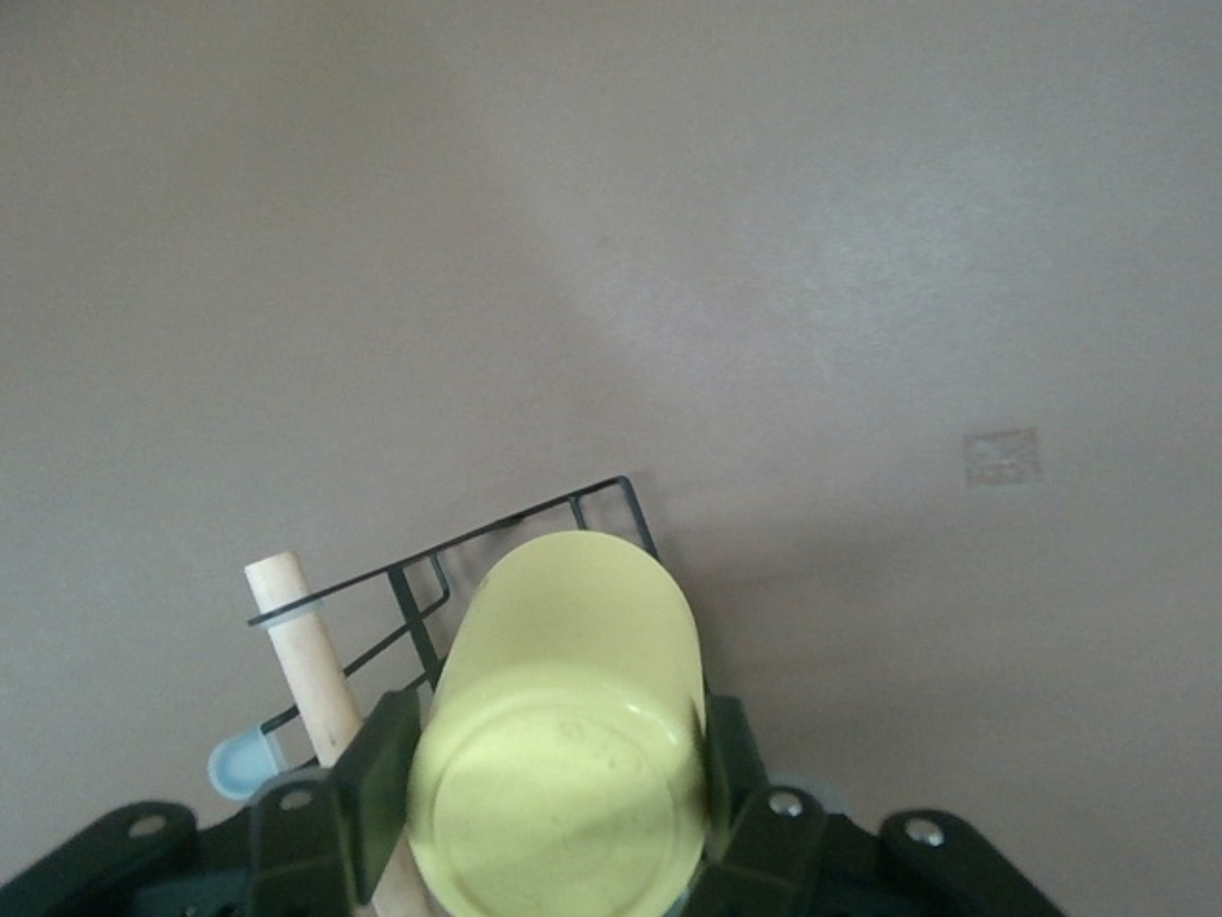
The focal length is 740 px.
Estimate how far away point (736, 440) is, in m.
0.342
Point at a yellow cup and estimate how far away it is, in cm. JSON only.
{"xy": [558, 755], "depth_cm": 13.2}
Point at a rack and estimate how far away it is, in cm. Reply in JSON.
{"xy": [459, 566], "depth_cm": 37.6}
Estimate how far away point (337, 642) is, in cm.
39.7
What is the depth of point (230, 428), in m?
0.404
